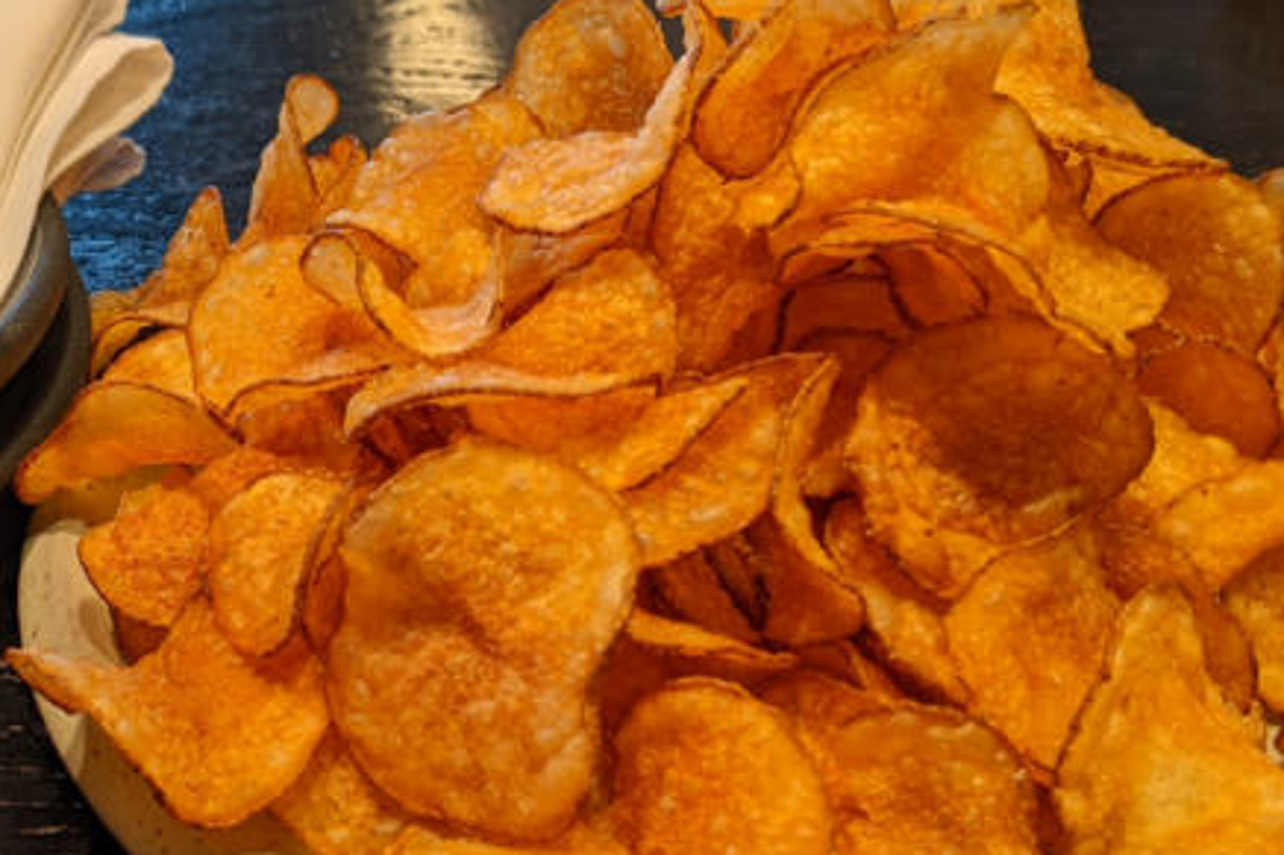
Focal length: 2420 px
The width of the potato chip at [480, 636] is 1.7 inches.
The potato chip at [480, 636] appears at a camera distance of 15.7 inches.
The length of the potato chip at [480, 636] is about 2.5 inches.
